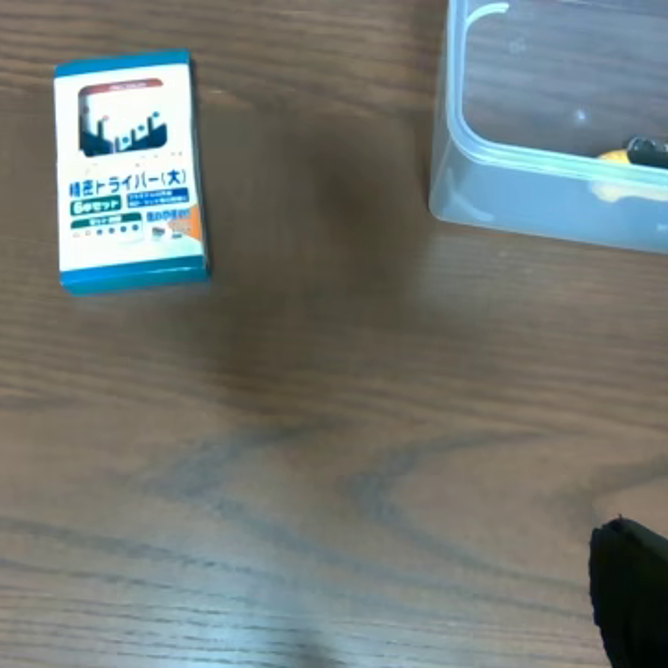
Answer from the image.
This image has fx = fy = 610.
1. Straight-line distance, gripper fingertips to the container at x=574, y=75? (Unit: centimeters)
about 37 cm
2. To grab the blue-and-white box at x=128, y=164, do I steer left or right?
left
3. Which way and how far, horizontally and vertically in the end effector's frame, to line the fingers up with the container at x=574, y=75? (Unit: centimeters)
right 17 cm, up 5 cm
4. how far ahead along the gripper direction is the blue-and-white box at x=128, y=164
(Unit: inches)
about 10 in
